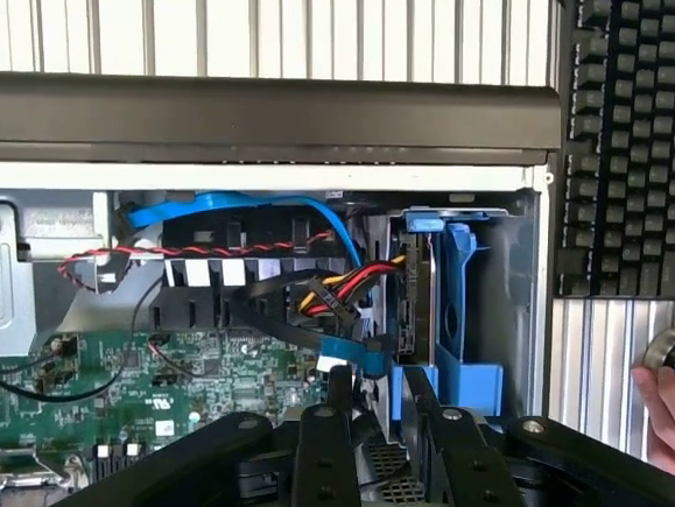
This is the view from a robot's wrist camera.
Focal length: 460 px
[request] Tell me which of pixel <273, 260> and pixel <310, 302> sits nearer to the lens.
A: pixel <310, 302> B: pixel <273, 260>
[reply] A
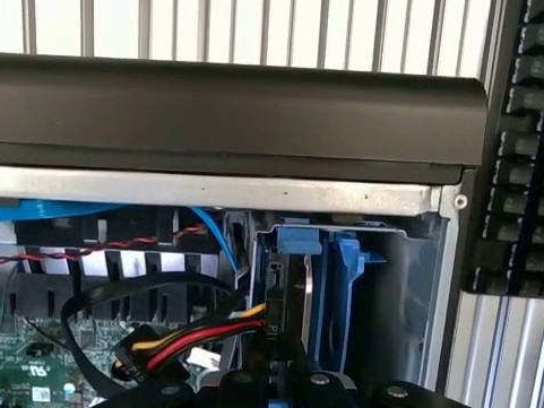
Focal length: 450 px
[request] Tell me which of pixel <437, 216> and pixel <126, 319> sits nearer to the lens.
A: pixel <126, 319> B: pixel <437, 216>
[reply] B
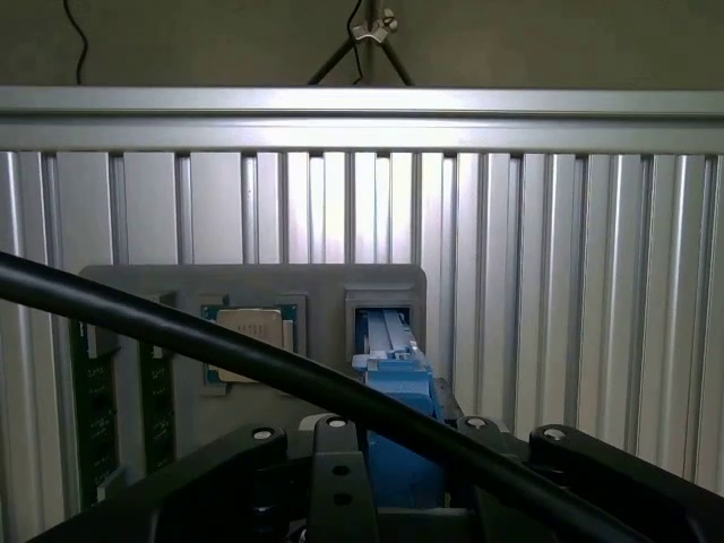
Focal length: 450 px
[request] Tell me which of pixel <257, 274> and pixel <691, 55> sits nearer to the lens.
A: pixel <257, 274> B: pixel <691, 55>
[reply] A
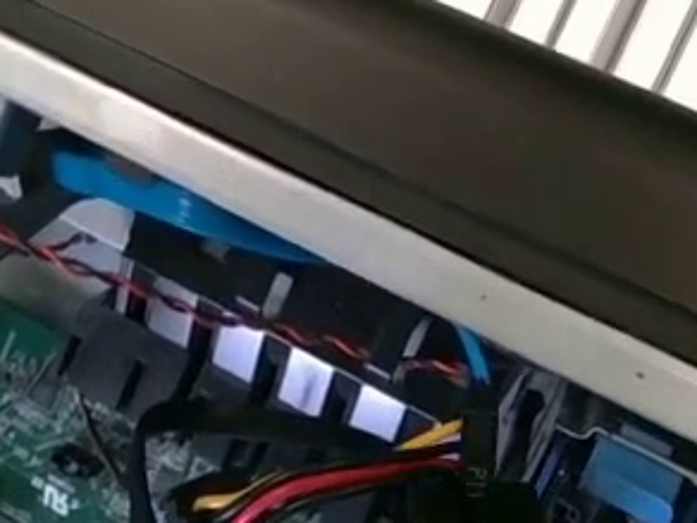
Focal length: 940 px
[request] Tell me which of pixel <354, 426> and pixel <149, 130> sits nearer to the lens.
A: pixel <354, 426> B: pixel <149, 130>
[reply] B
